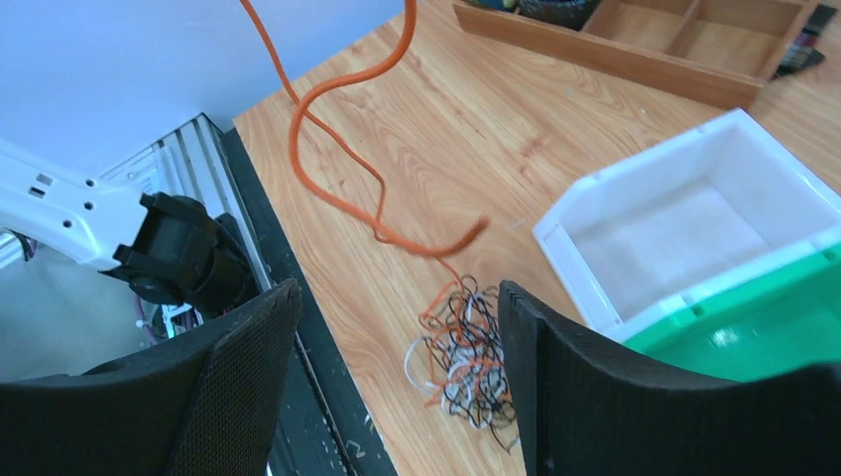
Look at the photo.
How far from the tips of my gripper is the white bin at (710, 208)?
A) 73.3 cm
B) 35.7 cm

B

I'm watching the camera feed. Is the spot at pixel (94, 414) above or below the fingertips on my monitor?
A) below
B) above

A

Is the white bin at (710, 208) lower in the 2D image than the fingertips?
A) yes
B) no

B

